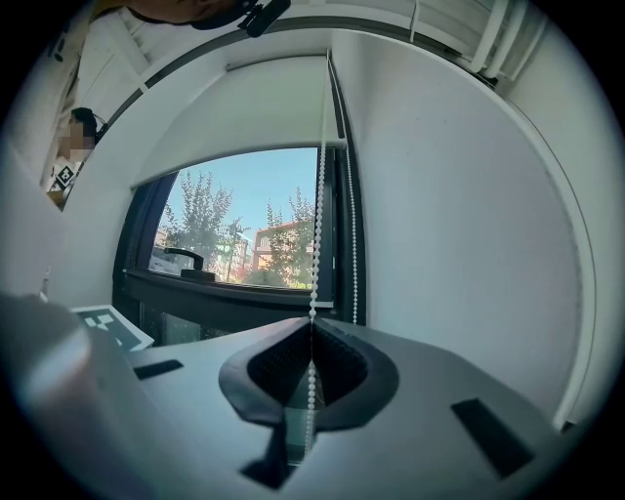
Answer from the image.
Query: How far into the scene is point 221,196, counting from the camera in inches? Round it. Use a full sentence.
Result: The photo places point 221,196 at a depth of 15 inches.
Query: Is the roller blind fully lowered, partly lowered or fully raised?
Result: Partly lowered
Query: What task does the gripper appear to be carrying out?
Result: The gripper appears to be grasping or pulling the beaded cord to adjust the blind at the window.
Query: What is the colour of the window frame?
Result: The window frame is black.
